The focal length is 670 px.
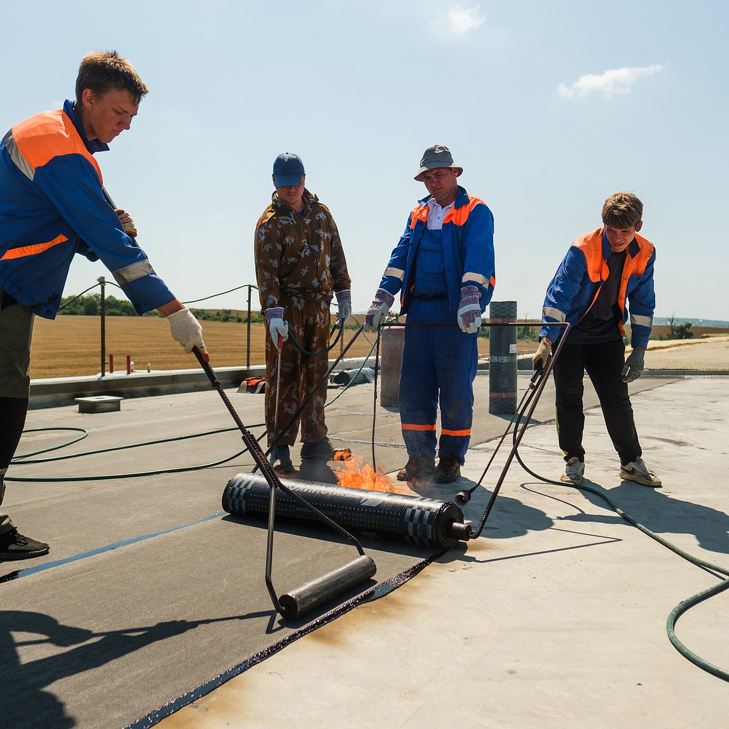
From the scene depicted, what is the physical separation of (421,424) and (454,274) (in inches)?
36.6

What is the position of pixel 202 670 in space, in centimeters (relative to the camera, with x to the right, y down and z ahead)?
(-43, 81, 177)

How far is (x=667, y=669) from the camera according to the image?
71.1 inches

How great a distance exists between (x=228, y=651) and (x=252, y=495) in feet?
4.18

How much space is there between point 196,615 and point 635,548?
1813mm

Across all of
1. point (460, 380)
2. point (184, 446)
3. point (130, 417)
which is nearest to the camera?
point (460, 380)

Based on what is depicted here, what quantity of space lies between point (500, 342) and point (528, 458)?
2893 millimetres

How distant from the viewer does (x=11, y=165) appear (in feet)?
8.14

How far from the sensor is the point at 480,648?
1.91m

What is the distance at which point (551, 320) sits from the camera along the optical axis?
3.94m

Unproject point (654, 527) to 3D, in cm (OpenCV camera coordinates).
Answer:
(135, 76, 314)

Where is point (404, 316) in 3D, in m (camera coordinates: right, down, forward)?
(0.28, -0.34, 4.81)

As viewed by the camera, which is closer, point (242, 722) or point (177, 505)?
point (242, 722)

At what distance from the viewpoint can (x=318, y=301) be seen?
4496 mm

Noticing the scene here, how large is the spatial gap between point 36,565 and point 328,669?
1417 mm

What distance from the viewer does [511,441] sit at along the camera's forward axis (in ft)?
18.3

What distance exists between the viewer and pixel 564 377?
414cm

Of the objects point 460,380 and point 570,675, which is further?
point 460,380

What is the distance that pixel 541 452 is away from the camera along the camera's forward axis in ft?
16.3

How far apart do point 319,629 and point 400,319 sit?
146 inches

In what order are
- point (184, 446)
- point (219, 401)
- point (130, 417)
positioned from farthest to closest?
1. point (219, 401)
2. point (130, 417)
3. point (184, 446)

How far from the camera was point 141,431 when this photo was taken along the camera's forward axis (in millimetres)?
5809

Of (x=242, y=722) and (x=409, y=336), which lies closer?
(x=242, y=722)
